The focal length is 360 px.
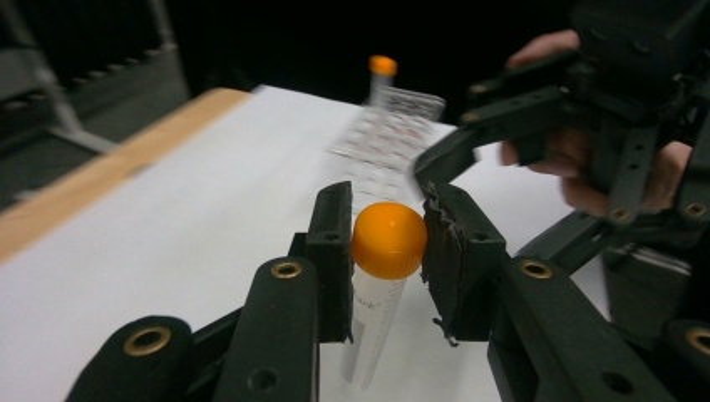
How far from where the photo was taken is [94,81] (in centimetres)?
200.9

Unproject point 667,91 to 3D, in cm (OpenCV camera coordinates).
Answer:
(13.4, -4.8, 15.5)

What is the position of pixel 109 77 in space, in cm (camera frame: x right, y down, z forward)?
(-140.0, -70.7, 205.9)

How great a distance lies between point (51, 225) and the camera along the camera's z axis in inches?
15.11

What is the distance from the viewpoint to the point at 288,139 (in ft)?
1.61

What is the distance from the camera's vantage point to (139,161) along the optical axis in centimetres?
47.4

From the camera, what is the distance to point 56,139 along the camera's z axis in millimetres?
1559

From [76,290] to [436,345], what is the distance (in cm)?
29.9

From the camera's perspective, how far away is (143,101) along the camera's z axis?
1.86 meters

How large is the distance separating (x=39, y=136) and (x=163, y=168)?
1.63m

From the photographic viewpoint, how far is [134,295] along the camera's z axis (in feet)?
0.99

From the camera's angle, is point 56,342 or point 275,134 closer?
point 56,342

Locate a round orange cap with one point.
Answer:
(387, 242)

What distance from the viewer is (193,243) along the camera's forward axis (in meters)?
0.35

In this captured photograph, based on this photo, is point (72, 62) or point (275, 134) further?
point (72, 62)

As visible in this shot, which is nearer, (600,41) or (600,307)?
(600,41)

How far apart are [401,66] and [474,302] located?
94.9 cm

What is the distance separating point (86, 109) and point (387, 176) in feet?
6.47
